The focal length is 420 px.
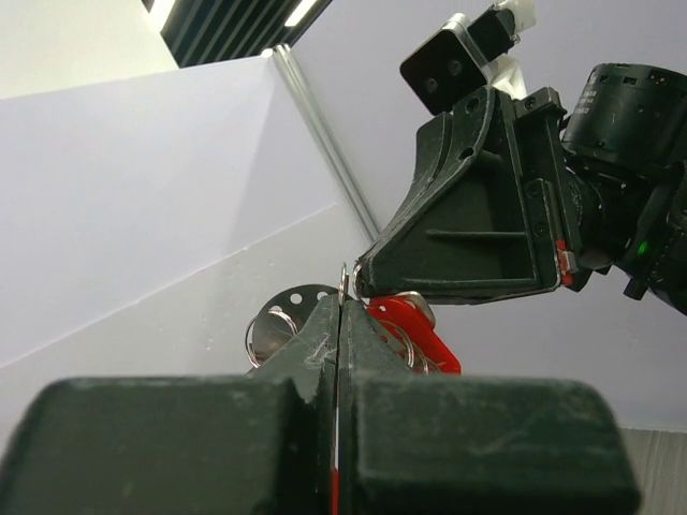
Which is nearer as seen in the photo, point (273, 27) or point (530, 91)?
point (530, 91)

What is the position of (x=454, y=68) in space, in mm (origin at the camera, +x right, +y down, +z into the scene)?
(62, -106, 232)

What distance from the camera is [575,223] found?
18.8cm

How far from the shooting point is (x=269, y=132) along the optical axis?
87.0 centimetres

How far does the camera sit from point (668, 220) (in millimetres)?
230

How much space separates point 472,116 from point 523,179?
0.038 m

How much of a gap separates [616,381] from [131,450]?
89.5 cm

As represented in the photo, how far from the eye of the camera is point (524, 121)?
0.660 feet

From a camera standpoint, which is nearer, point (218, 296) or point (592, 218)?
point (592, 218)

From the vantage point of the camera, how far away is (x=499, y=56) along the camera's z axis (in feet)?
0.746

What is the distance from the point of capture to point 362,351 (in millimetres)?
95

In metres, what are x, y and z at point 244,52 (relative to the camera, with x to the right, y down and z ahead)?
(-0.766, -1.595, 3.210)

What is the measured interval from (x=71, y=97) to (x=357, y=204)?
1.860ft

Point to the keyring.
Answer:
(342,281)

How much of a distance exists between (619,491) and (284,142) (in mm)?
909

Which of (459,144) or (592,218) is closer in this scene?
(459,144)

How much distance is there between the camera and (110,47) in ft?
2.717

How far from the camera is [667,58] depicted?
527 mm
